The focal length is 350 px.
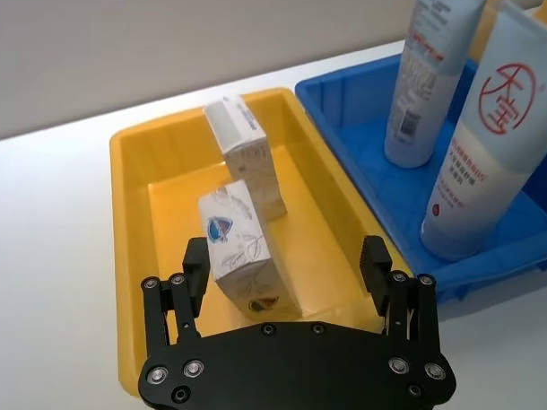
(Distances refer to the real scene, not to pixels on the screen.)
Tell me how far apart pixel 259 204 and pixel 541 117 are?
0.200 metres

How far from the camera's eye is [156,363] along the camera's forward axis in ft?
0.345

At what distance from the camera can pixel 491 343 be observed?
0.832ft

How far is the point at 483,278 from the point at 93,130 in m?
0.432

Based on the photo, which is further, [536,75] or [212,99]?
[212,99]

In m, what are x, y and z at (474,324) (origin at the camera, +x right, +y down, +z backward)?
(0.152, 0.090, -0.263)

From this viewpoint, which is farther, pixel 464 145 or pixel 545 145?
pixel 464 145

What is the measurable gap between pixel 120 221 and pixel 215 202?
94mm

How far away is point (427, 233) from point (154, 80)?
36.4cm

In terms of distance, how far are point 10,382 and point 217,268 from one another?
21.2cm

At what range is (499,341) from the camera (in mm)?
254

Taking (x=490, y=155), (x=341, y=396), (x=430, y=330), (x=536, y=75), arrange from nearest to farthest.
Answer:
(x=341, y=396) → (x=430, y=330) → (x=536, y=75) → (x=490, y=155)

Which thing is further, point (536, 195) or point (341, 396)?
point (536, 195)

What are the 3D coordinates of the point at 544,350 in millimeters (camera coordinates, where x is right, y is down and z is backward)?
(194, 104, -248)

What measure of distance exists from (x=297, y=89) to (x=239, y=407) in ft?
1.008

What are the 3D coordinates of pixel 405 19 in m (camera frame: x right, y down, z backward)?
(0.190, -0.266, -0.504)

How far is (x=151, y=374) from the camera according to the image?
0.104 metres

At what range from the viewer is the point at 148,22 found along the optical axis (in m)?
0.389

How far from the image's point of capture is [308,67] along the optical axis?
49.4 cm

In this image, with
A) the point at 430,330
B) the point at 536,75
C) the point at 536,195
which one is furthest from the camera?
the point at 536,195

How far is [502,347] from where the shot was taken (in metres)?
0.251

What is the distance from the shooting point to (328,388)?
3.85 inches

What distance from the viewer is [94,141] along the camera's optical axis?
0.419 m
